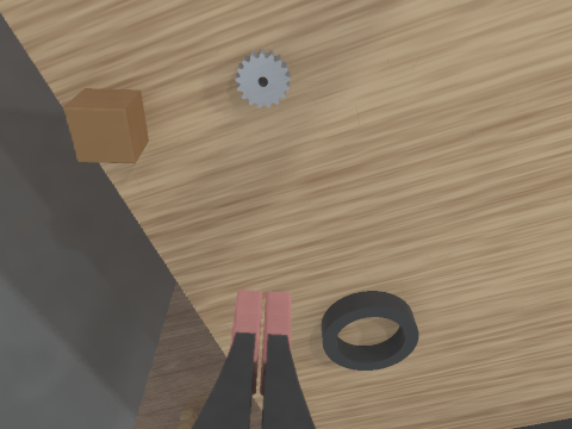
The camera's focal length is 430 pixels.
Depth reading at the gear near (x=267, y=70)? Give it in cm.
~31.8 cm.
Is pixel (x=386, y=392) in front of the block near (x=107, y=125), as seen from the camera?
No.
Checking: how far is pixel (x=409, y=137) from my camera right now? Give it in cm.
~36.6 cm.
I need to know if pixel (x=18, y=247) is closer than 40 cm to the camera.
No.
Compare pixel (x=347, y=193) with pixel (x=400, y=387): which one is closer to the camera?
Pixel (x=347, y=193).
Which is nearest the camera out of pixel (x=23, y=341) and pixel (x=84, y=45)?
Pixel (x=84, y=45).
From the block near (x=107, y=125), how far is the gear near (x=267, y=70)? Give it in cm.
~12.2 cm.
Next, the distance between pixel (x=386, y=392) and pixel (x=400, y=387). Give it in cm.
~2.0 cm.
